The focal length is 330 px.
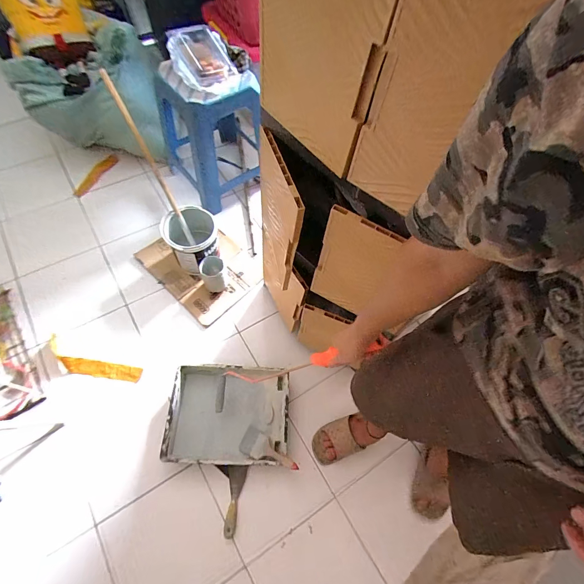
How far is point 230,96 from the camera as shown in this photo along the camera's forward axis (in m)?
1.126

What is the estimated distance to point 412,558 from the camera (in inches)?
35.05

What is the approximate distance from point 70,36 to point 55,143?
0.450 meters

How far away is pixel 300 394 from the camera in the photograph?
108.8 cm

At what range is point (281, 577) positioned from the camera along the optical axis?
0.867m

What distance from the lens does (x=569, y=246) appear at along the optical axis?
0.181 meters

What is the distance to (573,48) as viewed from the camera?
0.149 m

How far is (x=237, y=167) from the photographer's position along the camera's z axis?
147.8 centimetres

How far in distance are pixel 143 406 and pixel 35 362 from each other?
39.4cm

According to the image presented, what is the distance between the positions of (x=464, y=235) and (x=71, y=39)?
1.920 metres

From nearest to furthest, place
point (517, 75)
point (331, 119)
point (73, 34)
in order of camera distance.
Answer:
point (517, 75), point (331, 119), point (73, 34)

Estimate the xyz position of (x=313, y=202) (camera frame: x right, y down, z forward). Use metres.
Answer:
(0.051, -0.215, 0.803)

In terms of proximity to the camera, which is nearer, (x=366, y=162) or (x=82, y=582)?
(x=366, y=162)

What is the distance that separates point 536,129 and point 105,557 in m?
1.225

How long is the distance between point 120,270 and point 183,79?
677 millimetres

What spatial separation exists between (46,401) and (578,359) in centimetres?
128.5

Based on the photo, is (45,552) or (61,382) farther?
(61,382)

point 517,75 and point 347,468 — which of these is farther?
point 347,468

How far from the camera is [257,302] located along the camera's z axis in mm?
1232

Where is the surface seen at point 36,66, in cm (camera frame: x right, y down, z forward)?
(-98.6, -87.2, 129.2)

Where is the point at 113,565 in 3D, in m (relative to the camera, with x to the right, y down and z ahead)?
(-0.470, 0.719, 0.877)

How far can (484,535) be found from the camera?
1.671 ft

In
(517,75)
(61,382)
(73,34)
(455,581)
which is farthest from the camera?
(73,34)
